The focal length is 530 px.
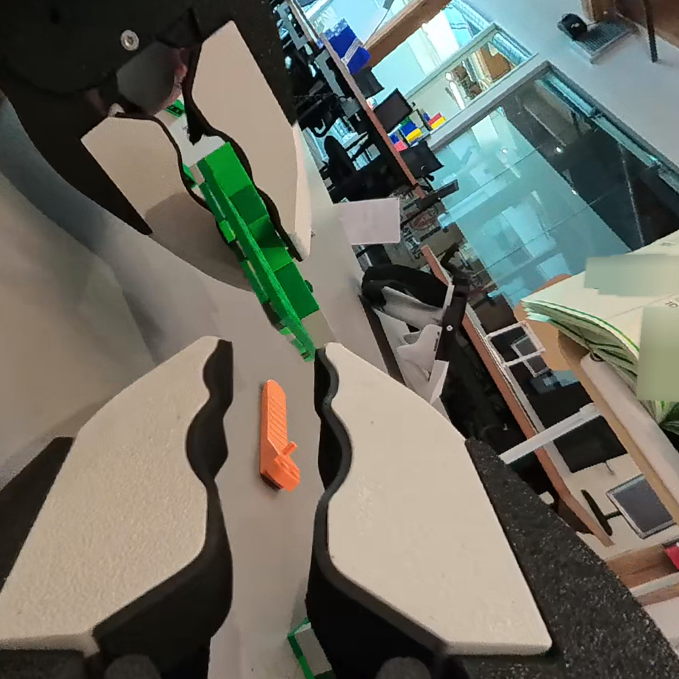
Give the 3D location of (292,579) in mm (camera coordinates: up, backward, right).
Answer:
(-100, -209, -20)

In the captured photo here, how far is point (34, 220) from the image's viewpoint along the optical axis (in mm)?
193

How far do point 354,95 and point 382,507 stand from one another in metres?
3.776

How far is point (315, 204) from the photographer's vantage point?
0.711 meters

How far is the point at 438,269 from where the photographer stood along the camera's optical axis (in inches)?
87.66

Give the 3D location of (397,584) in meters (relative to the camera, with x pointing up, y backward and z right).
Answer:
(-0.032, -0.068, 0.007)

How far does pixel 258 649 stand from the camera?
169 millimetres

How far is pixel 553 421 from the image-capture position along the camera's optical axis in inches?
110.83

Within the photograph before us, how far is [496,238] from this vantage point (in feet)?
17.310

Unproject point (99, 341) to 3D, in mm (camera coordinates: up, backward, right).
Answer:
(-1, -186, -90)

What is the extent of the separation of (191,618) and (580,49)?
21.009 ft

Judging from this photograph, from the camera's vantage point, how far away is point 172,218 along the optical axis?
0.203 m

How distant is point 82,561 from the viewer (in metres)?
0.065

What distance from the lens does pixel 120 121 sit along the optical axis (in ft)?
0.608
